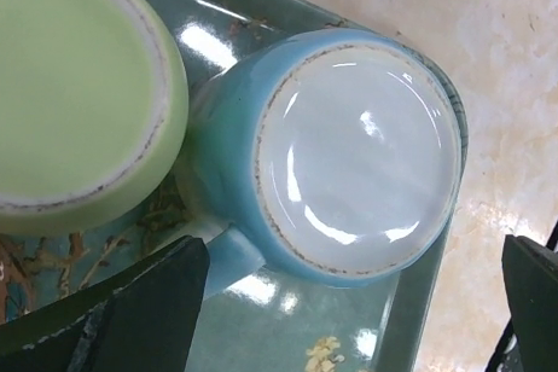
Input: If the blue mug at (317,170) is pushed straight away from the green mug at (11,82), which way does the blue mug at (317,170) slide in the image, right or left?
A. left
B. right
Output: B
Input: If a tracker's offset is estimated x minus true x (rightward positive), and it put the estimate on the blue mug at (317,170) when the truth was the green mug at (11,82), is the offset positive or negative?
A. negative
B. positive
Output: B
